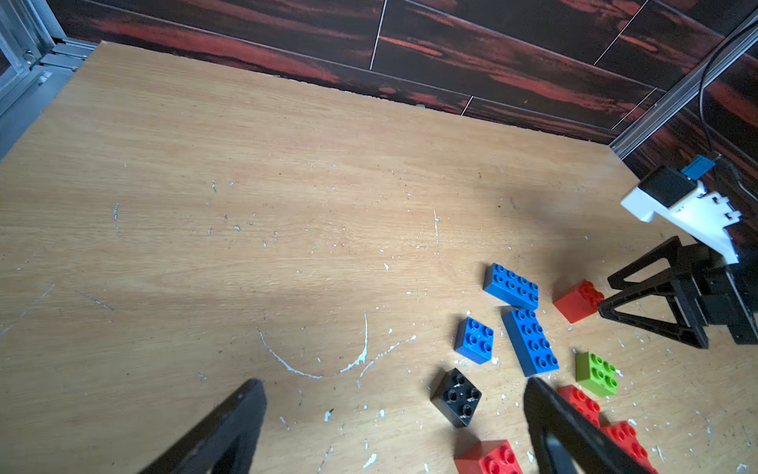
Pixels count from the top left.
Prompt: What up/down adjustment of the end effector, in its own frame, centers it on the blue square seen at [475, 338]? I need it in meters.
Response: 0.115 meters down.

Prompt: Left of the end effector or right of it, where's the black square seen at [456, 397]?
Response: Right.

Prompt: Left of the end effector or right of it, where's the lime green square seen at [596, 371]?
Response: Right.

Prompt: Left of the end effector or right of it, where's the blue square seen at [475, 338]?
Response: Right.

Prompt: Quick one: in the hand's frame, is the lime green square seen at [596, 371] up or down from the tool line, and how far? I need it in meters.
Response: 0.162 meters down.

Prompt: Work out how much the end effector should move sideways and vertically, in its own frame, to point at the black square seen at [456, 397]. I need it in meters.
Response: 0.061 meters right, 0.128 meters down.

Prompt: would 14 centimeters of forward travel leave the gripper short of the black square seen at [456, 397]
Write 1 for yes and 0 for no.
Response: 0

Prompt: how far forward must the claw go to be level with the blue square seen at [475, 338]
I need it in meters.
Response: 0.131 meters.

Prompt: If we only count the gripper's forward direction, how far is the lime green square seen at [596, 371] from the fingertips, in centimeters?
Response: 13.3 centimeters.

